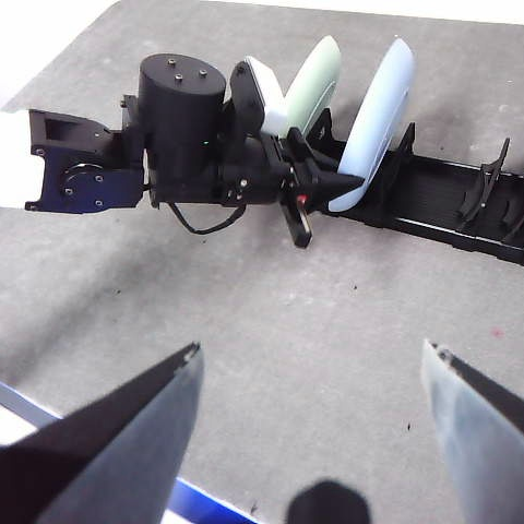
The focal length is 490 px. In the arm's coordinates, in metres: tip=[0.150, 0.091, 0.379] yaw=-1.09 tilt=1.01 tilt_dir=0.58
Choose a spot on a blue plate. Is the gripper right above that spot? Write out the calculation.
Blue plate: at (378, 104)
Spot straight below the gripper: below the picture
Gap right in the picture ≈ 0.023 m
Gap up in the picture ≈ 0.343 m
Picture right, in the arm's axes = (cos(yaw), sin(yaw)) = (cos(-1.09), sin(-1.09)) = (0.462, -0.887)
Picture up, in the arm's axes = (-sin(yaw), cos(yaw)) = (0.887, 0.462)
Move = gap right * picture right + gap up * picture up = 0.023 * (0.462, -0.887) + 0.343 * (0.887, 0.462) = (0.315, 0.138) m
New position = tip + move = (0.150, 0.091) + (0.315, 0.138) = (0.465, 0.229) m
Distance to move = sqrt(0.315^2 + 0.138^2) = 0.344 m
Lined up (within 0.02 m)? 0.344 >= 0.02, so no
